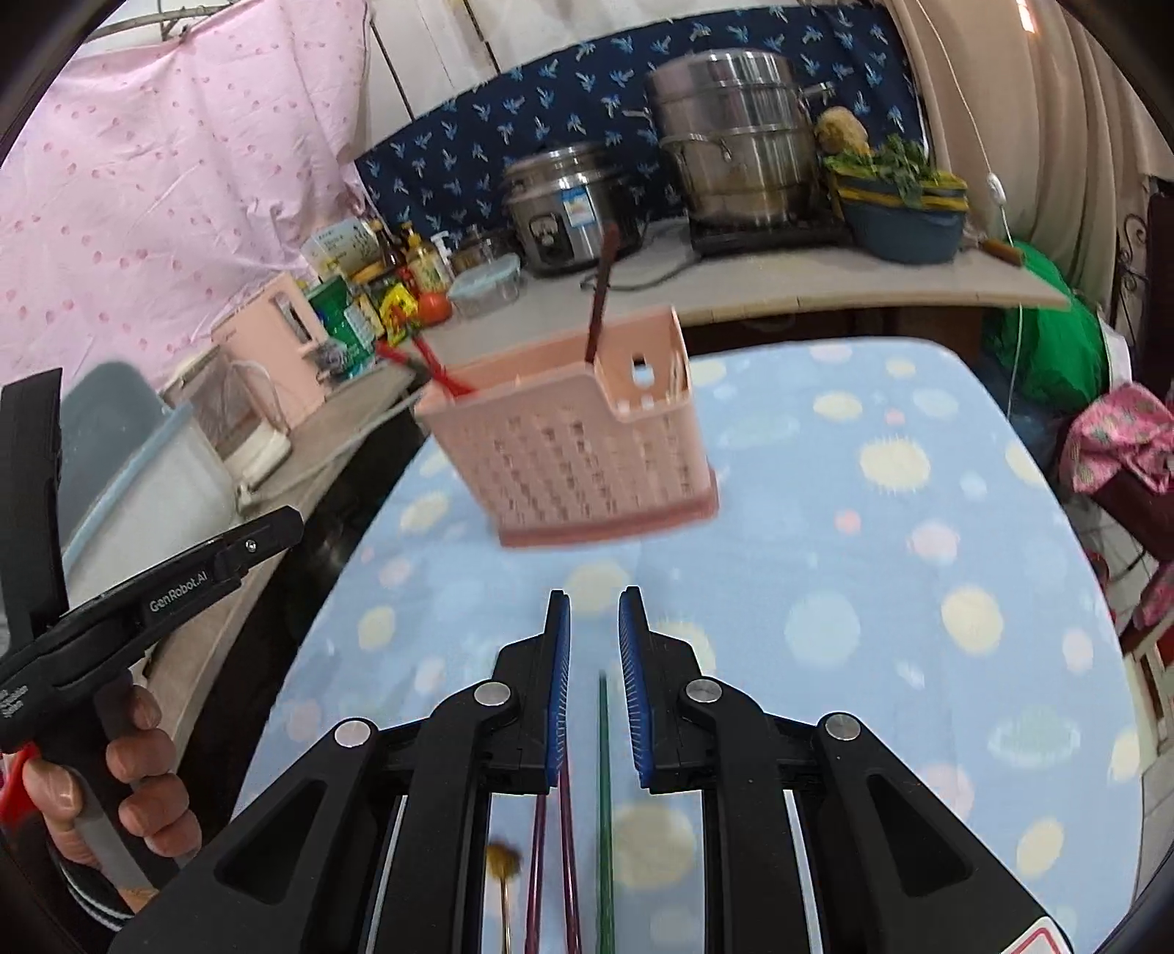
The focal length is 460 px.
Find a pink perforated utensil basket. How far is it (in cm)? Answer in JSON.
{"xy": [569, 452], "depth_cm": 29.8}
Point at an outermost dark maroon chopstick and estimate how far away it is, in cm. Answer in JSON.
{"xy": [540, 803], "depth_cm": 21.6}
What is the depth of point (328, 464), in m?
0.491
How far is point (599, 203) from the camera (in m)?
0.733
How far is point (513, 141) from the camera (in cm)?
85.6
